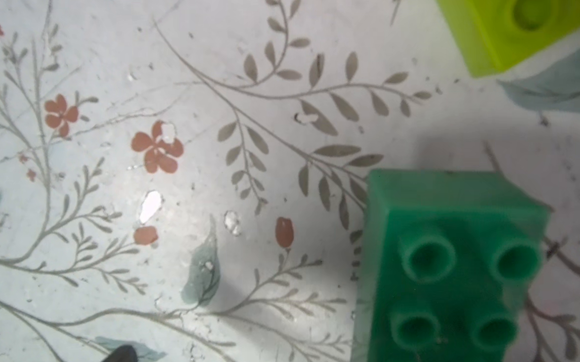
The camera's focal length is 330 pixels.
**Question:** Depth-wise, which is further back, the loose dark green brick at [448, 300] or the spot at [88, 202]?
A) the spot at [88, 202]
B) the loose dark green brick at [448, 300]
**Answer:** A) the spot at [88, 202]

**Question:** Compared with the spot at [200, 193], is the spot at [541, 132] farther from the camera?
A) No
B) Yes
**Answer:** A) No

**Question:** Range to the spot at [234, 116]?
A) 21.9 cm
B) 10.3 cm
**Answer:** B) 10.3 cm

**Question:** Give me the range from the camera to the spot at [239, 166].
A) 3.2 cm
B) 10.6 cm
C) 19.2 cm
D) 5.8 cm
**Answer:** B) 10.6 cm

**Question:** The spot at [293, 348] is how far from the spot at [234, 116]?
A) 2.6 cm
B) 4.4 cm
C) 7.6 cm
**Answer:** C) 7.6 cm

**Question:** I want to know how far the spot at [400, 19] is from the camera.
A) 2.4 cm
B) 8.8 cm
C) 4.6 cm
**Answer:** B) 8.8 cm

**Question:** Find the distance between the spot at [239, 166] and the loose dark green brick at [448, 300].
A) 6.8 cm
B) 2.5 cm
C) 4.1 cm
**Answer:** A) 6.8 cm

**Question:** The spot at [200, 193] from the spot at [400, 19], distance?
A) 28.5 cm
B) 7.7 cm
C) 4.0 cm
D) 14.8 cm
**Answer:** B) 7.7 cm

